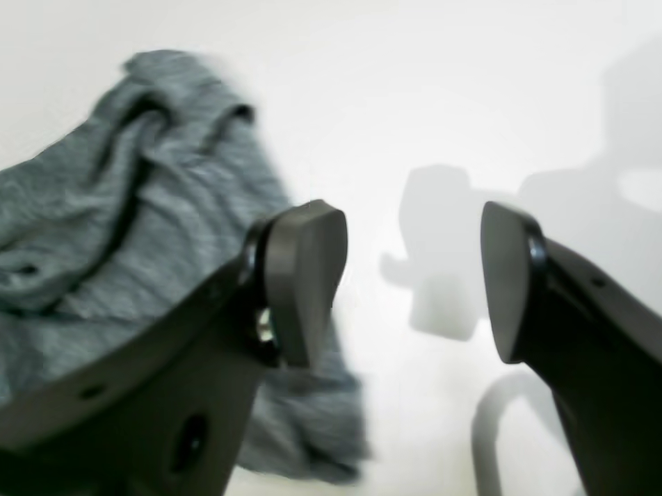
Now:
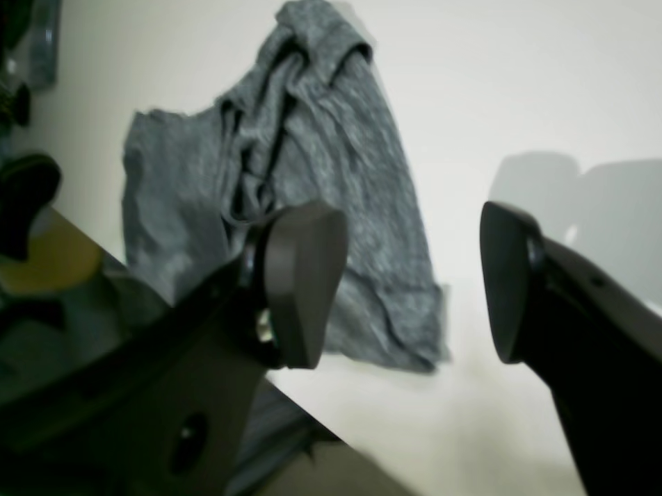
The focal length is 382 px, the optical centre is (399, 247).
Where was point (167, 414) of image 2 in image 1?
on the gripper
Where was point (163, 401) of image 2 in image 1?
on the gripper
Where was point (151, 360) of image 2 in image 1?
on the gripper
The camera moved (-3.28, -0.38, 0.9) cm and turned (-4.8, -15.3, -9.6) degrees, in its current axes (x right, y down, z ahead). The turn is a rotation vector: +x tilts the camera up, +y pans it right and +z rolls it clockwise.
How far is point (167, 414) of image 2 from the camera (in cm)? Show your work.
Same point in image 1: it moves with the camera, so can't triangulate
Depth ≈ 5.9 cm
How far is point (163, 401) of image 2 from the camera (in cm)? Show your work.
Same point in image 1: it moves with the camera, so can't triangulate
Depth ≈ 5.7 cm
